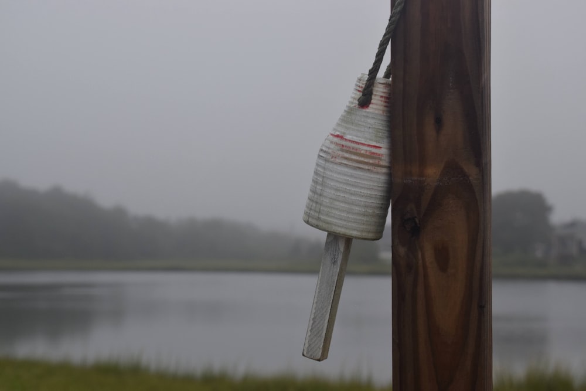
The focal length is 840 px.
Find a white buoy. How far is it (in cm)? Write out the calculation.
Position in the image: (347, 201)
Edges: (312, 358), (378, 79)
Apparent size = √((378 − 312)² + (358 − 79)²) = 287 px
Actual size ≈ 41.1 cm
Depth = focal length × actual size / apparent size = 840 × 41.1 / 287 = 120.3 cm
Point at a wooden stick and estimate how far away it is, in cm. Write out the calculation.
Position in the image: (326, 296)
Edges: (313, 359), (339, 237)
Apparent size = √((339 − 313)² + (359 − 237)²) = 125 px
Actual size ≈ 17.9 cm
Depth = focal length × actual size / apparent size = 840 × 17.9 / 125 = 120.3 cm
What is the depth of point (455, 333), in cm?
114.8
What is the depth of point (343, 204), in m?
1.201
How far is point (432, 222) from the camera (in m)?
1.164
